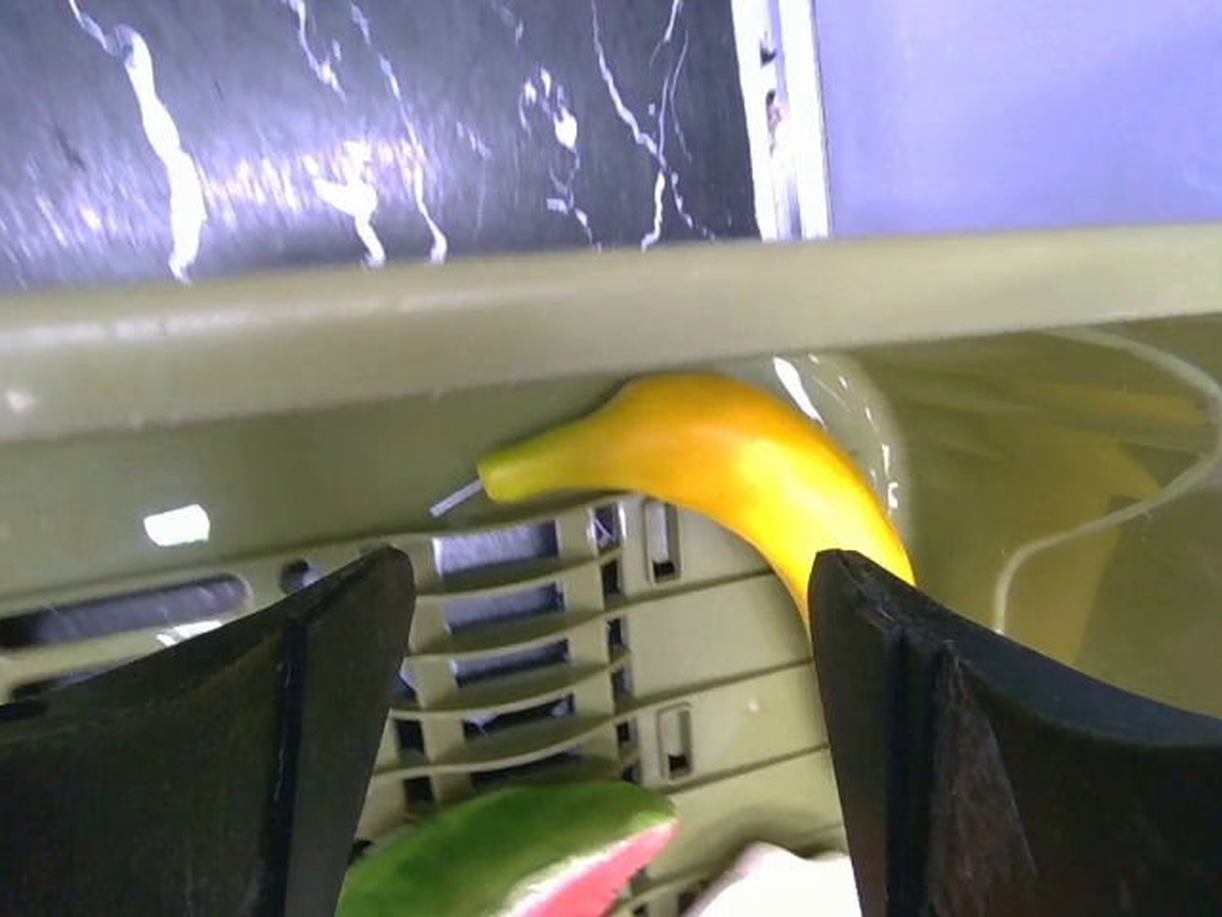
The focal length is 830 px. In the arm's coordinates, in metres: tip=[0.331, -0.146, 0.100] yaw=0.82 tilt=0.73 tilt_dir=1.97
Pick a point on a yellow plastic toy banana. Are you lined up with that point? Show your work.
Yellow plastic toy banana: at (695, 440)
Where the gripper would land if lowered straight down: (535, 491)
Error right in the image: about 0.034 m
Error up in the image: about 0.014 m
Image right, in the arm's axes = (cos(yaw), sin(yaw)) = (cos(0.82), sin(0.82)) = (0.682, 0.731)
Image up, in the arm's axes = (-sin(yaw), cos(yaw)) = (-0.731, 0.682)
Move = error right * image right + error up * image up = 0.034 * (0.682, 0.731) + 0.014 * (-0.731, 0.682) = (0.013, 0.034) m
New position = tip + move = (0.331, -0.146) + (0.013, 0.034) = (0.344, -0.112) m
Distance to move = sqrt(0.013^2 + 0.034^2) = 0.036 m
Lined up (within 0.02 m)? 0.036 >= 0.02, so no
